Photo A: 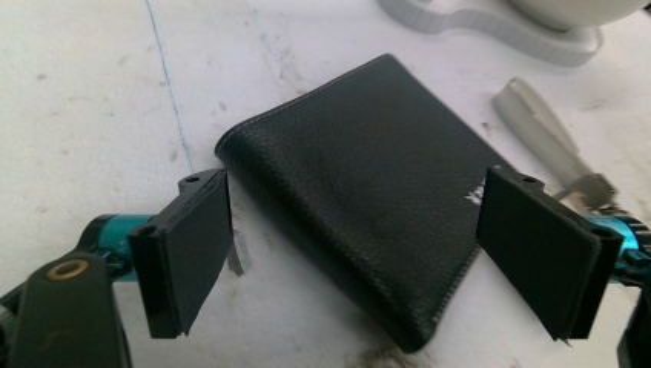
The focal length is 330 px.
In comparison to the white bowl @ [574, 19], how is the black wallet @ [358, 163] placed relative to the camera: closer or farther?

Closer

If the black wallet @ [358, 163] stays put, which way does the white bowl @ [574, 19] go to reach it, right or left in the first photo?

Left

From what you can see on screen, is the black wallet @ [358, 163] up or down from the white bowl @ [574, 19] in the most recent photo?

Down

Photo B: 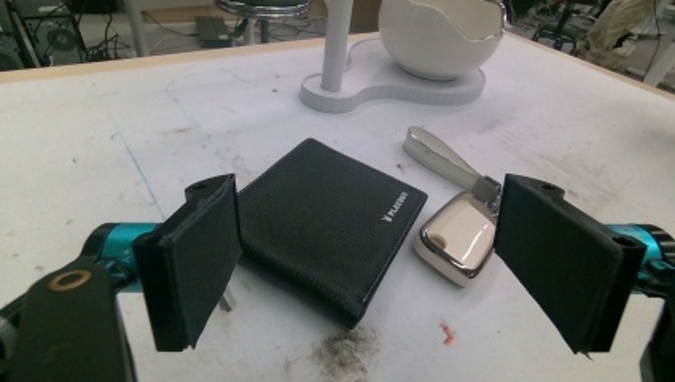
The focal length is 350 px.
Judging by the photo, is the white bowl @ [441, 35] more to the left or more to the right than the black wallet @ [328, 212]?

Right

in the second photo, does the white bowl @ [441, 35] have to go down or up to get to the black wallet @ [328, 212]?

Down

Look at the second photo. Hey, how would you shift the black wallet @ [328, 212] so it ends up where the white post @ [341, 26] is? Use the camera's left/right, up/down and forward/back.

0.3 inches to the right, 6.1 inches up, 3.5 inches forward

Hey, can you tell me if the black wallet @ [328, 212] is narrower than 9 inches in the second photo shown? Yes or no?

Yes

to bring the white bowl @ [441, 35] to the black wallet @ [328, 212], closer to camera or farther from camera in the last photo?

Closer

